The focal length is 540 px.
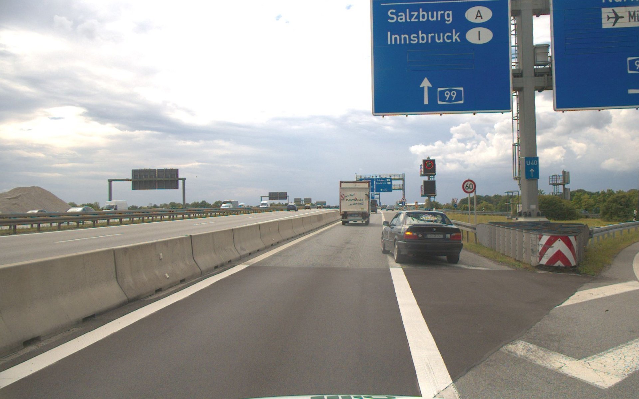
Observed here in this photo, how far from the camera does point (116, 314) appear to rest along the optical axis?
7389mm

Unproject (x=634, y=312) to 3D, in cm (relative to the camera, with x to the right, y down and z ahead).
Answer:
(454, 162, 787)

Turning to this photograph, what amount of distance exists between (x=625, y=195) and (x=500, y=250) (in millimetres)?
48639

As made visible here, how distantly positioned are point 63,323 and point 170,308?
1.74 m

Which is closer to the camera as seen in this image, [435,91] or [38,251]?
[38,251]

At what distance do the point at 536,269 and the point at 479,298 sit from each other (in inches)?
176

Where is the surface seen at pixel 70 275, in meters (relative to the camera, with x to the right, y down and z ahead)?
(-3.23, 0.95, 6.82)

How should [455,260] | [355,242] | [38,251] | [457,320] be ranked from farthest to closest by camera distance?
[355,242], [38,251], [455,260], [457,320]

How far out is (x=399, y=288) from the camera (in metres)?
10.1

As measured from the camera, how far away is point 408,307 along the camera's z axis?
801cm

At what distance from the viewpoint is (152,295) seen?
29.0 ft

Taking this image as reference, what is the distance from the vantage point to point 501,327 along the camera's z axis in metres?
6.69

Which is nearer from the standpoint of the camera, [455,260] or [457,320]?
[457,320]

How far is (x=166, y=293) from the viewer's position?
9192 mm

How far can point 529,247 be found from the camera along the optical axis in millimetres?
13509

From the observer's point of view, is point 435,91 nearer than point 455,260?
No

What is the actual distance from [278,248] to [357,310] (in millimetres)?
11066

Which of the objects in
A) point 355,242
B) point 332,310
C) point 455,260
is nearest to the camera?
point 332,310

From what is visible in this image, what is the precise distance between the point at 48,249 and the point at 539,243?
15462 mm

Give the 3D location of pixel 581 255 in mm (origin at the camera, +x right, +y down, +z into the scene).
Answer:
(6569, 1443, 13736)

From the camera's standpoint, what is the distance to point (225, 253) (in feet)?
45.3

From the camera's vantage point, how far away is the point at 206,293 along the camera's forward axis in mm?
9068

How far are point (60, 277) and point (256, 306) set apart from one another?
9.13 ft
